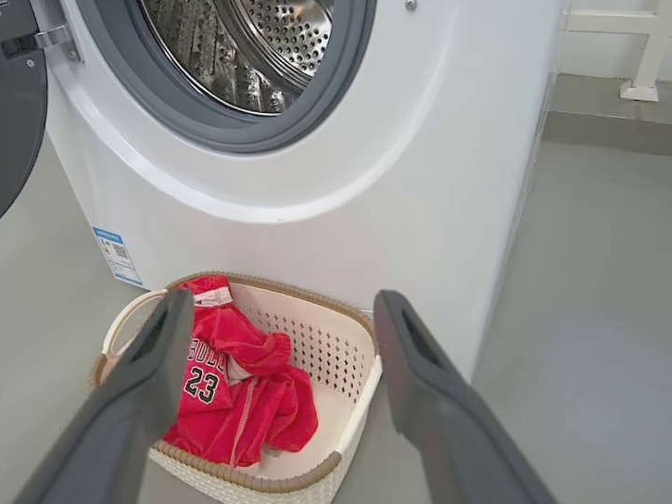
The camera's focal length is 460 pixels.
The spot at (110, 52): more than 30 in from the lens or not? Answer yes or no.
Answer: no
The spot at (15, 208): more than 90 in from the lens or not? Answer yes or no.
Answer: no
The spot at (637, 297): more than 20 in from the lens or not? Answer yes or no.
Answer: yes
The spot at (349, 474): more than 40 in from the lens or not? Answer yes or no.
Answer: no
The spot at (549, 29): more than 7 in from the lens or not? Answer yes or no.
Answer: yes
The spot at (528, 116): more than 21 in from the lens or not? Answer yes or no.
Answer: no
